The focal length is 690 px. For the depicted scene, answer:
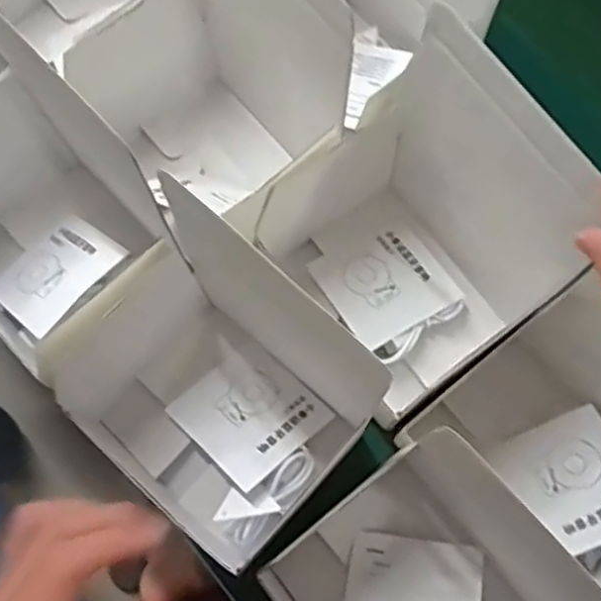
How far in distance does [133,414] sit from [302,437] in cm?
11.9

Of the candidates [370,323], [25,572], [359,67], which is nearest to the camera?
[25,572]

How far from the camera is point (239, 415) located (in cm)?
44.9

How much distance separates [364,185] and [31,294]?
0.777 feet

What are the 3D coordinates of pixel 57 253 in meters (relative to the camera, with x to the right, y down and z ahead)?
(-0.165, -0.031, 0.475)

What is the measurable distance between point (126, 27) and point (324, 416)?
0.27m

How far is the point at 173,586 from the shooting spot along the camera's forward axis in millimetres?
939

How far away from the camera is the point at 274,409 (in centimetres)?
45.3

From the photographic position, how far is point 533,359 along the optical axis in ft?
1.50

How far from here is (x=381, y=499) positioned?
0.44m

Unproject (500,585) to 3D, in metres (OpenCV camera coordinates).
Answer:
(0.132, 0.189, 0.444)

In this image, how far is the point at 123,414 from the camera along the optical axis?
0.47 metres

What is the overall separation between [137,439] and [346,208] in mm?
216

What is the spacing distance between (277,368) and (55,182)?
0.21m

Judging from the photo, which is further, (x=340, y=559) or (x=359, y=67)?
(x=359, y=67)

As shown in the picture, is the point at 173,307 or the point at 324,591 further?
the point at 173,307

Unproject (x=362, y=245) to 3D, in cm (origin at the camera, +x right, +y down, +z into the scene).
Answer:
(4.5, -3.9, 49.4)

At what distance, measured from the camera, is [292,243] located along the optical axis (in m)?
0.48

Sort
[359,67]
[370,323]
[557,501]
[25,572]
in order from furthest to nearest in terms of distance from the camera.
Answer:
[359,67]
[370,323]
[557,501]
[25,572]

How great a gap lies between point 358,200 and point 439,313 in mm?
99

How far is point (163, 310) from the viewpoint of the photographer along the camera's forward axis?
0.47 metres

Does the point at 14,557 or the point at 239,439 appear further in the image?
the point at 239,439

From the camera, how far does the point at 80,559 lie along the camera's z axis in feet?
1.04
